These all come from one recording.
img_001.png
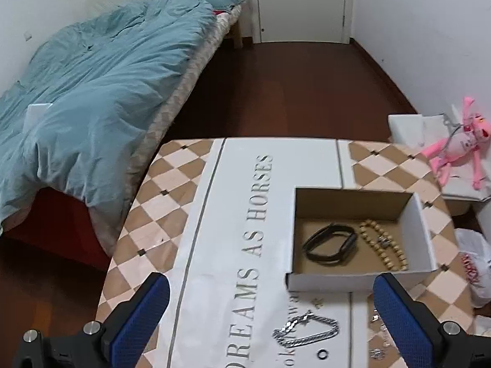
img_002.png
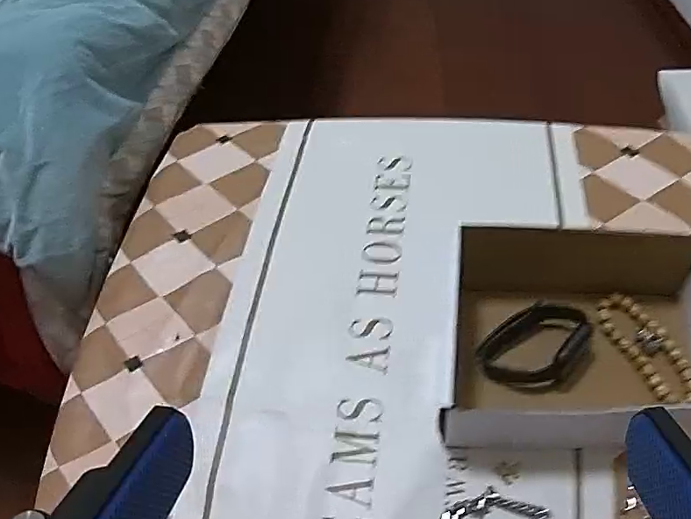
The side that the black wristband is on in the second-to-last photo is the right.
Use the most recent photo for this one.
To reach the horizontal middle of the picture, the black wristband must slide left.
